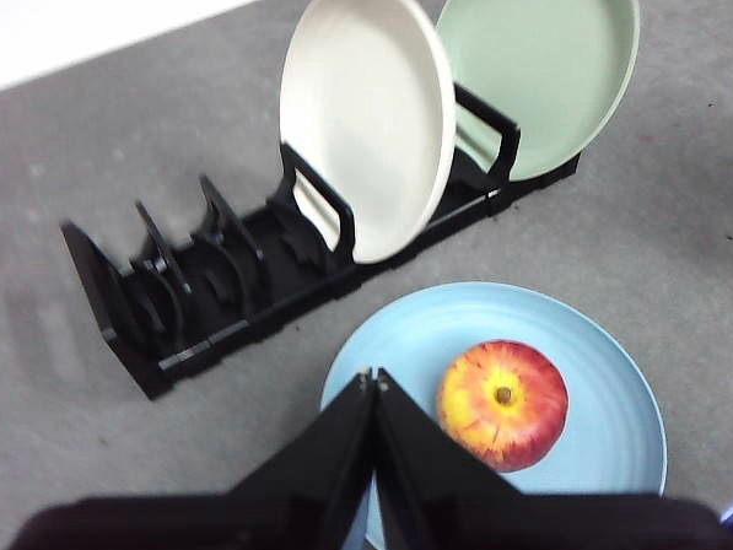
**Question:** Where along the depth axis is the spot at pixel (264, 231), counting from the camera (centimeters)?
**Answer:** 47.5 centimetres

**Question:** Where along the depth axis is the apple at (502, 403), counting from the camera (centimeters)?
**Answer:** 29.9 centimetres

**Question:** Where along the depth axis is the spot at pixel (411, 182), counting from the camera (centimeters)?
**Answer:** 38.7 centimetres

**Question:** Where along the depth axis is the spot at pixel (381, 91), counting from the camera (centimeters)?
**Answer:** 40.9 centimetres

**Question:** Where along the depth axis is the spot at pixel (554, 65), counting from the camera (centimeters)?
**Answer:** 45.2 centimetres

